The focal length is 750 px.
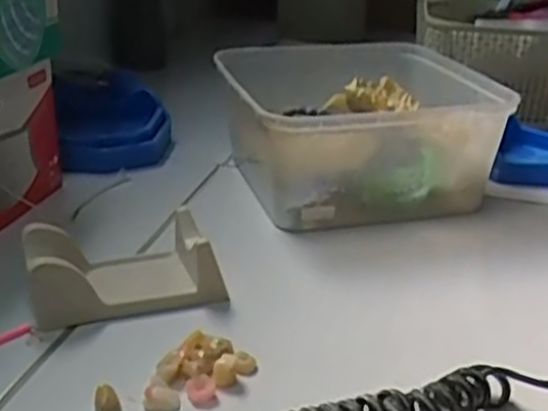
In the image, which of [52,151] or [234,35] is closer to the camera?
[52,151]

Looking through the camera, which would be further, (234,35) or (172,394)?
(234,35)

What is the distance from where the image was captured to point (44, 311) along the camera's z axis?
34.5 cm

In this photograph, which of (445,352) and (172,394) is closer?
(172,394)

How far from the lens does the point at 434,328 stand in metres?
0.44

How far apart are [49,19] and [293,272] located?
0.20m

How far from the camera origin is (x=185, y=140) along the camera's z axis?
2.662 feet

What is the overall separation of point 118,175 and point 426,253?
0.679 feet

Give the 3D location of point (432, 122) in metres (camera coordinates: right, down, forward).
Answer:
(0.091, -0.048, 0.434)

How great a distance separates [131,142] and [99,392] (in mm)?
245

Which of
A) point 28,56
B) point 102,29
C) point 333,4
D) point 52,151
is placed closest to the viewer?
point 28,56

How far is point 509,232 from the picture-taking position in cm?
45.0

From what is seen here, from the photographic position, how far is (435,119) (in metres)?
0.43

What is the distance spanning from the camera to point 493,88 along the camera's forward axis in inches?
18.23

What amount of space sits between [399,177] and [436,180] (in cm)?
2.5

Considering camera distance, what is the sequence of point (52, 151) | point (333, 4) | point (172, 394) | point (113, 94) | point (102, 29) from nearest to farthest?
point (172, 394)
point (52, 151)
point (113, 94)
point (102, 29)
point (333, 4)

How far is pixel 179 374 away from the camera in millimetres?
311

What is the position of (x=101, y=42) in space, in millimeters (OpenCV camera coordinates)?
(-170, -161, 743)

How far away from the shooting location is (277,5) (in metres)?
0.90

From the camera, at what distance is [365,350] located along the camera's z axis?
451mm

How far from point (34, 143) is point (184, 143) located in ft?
1.21

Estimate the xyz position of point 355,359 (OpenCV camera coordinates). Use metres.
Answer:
(0.049, 0.093, 0.455)

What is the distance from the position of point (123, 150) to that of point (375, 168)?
0.18 m
